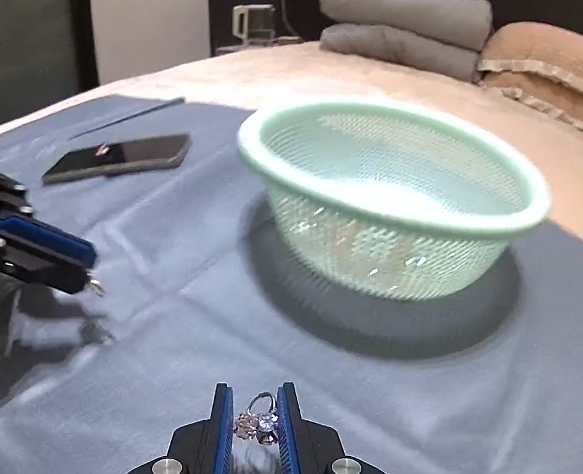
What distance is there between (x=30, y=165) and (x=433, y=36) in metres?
1.260

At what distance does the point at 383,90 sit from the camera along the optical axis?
2.395 feet

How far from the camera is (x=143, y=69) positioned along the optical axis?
1.841 m

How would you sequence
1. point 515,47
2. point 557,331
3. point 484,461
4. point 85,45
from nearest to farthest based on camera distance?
point 484,461, point 557,331, point 515,47, point 85,45

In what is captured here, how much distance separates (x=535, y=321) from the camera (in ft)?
0.694

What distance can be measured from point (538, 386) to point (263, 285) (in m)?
0.178

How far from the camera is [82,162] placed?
0.366 metres

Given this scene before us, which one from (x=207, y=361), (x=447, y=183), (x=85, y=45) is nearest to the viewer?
(x=207, y=361)

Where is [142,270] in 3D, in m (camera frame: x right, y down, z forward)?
(-0.095, 0.020, 0.229)

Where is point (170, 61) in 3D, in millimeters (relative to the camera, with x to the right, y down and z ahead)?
(-664, -1052, 1970)

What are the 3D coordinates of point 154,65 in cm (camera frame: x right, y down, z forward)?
(-73.1, -100.0, 188.9)

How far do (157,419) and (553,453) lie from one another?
20.1 centimetres

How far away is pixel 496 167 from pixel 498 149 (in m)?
0.015

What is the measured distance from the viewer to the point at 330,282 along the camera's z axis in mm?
233

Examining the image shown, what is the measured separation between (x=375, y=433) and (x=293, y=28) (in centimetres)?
200.1

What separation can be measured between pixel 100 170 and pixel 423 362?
0.339m

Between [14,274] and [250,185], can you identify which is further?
[250,185]

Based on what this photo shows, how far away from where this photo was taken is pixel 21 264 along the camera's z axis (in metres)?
0.141

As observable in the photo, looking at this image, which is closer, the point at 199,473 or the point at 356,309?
the point at 199,473

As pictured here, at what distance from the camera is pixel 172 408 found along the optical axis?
154 mm

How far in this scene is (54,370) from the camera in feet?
0.524

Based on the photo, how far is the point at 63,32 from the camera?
4.483ft

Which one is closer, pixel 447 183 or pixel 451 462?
pixel 451 462
